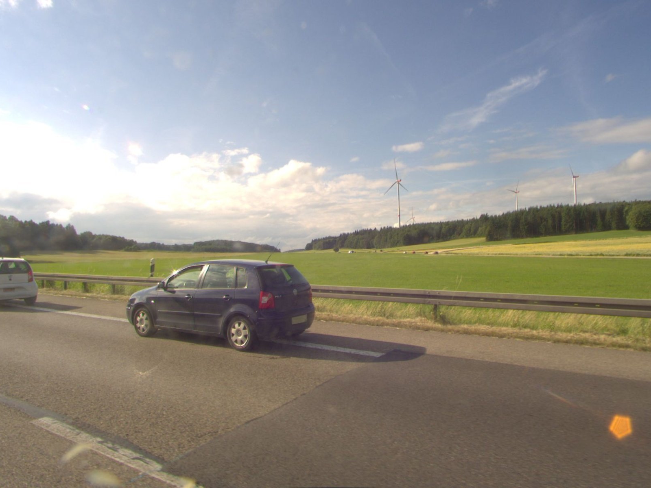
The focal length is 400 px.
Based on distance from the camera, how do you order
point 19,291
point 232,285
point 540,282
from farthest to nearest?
point 540,282 > point 19,291 > point 232,285

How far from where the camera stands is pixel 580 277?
43.8 m

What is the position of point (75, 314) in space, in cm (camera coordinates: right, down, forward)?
(-650, 177, 1046)

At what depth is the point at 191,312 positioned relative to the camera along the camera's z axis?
6924mm

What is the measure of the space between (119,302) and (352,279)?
39.1 m

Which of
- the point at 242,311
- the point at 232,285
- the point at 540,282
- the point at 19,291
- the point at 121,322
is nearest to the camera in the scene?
the point at 242,311

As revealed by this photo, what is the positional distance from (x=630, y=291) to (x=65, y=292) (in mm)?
36567

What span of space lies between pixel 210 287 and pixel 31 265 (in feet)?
31.4

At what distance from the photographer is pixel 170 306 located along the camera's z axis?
7232 millimetres

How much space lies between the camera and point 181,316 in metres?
7.07

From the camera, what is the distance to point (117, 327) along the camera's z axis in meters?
8.62

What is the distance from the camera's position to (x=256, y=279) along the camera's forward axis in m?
6.40

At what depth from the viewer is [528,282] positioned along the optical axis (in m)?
40.6

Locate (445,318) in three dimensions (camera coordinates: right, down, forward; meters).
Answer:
(2.60, 1.55, 8.58)

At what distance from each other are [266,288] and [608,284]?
131 feet

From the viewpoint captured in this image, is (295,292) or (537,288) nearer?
(295,292)

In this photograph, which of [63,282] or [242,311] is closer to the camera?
[242,311]

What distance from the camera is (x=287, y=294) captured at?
652cm

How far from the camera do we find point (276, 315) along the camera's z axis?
6270 mm

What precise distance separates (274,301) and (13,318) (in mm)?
7743

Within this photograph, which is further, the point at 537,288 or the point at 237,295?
the point at 537,288

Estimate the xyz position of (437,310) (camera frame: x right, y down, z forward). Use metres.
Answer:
(2.44, 1.38, 8.63)

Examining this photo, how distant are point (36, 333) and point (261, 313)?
500cm
